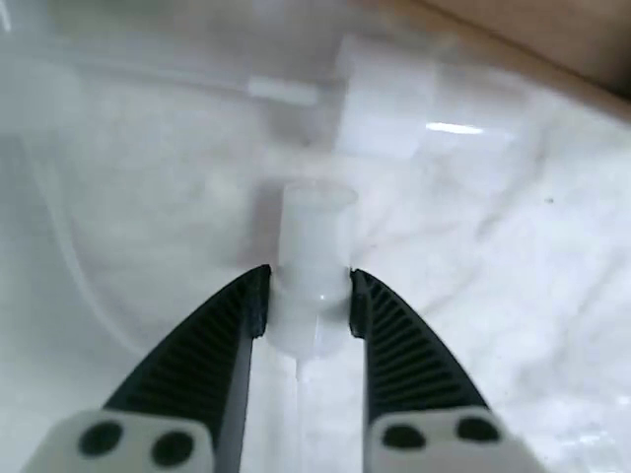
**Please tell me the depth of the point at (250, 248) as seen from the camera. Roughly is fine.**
5 inches

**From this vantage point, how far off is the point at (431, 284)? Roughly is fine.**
5 inches

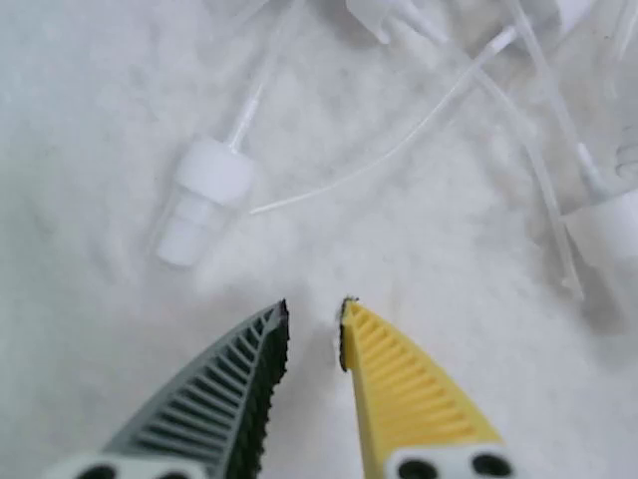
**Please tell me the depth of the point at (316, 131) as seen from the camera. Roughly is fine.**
6 inches

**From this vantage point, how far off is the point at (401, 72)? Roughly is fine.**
6 inches

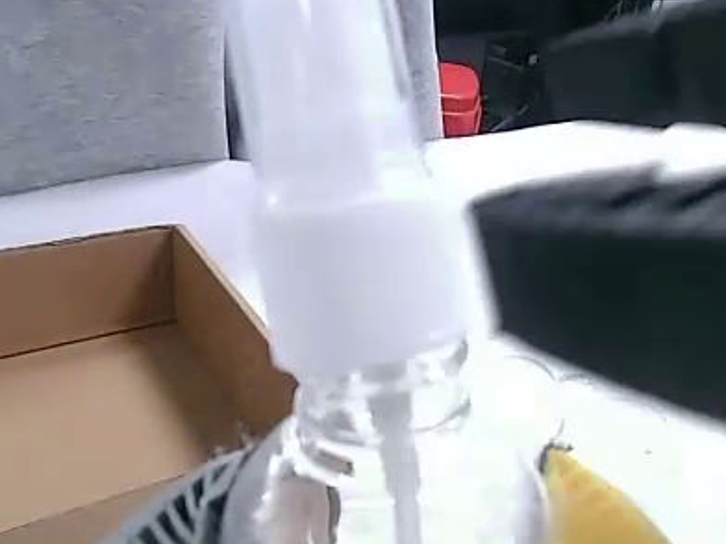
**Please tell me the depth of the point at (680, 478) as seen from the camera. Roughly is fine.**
11 inches

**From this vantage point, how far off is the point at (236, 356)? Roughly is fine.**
12 inches

